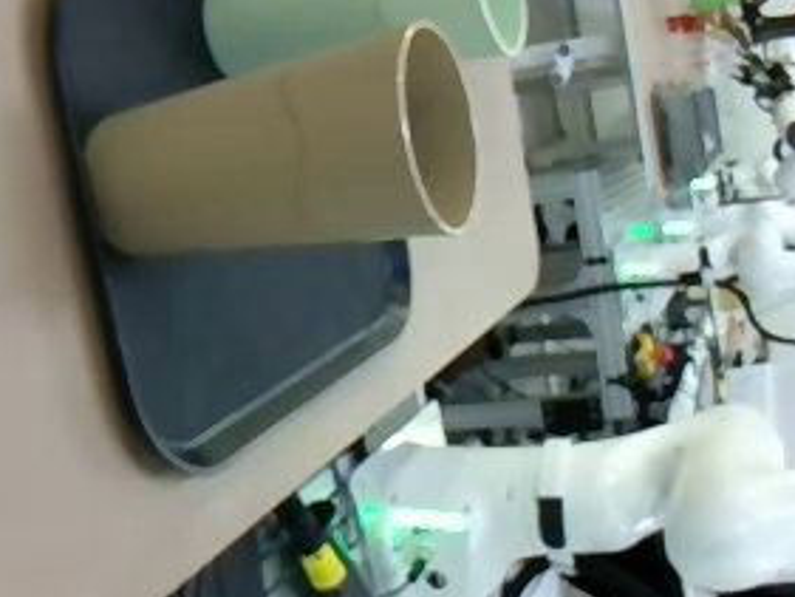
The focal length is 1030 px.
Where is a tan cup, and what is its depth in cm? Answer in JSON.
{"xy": [340, 148], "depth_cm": 37.6}
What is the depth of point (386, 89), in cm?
36.7
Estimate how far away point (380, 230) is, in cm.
39.7
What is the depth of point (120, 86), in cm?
46.5
